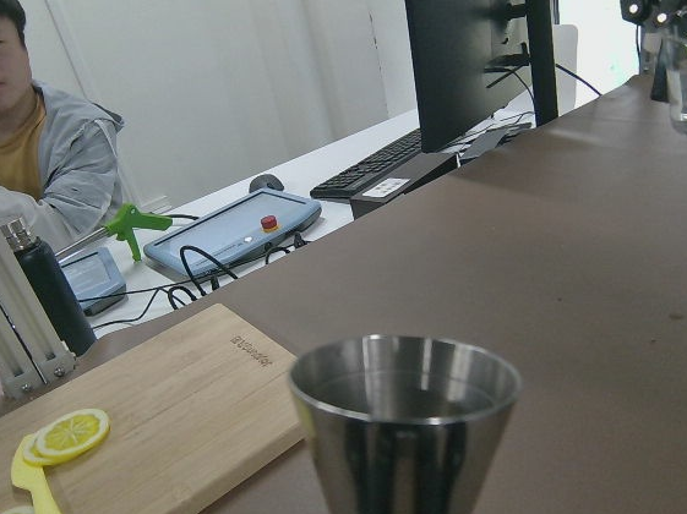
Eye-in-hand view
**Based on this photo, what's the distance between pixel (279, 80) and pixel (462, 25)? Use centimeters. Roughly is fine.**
194 cm

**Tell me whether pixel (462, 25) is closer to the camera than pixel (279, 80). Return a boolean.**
True

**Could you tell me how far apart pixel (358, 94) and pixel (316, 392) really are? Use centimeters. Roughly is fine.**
247 cm

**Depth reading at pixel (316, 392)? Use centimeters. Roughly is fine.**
12 cm

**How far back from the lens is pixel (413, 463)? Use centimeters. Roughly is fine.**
10 cm

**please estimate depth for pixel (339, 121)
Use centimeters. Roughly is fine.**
266 cm

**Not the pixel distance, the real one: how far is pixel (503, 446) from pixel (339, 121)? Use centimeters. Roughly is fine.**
239 cm

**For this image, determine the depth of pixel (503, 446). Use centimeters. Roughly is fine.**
40 cm

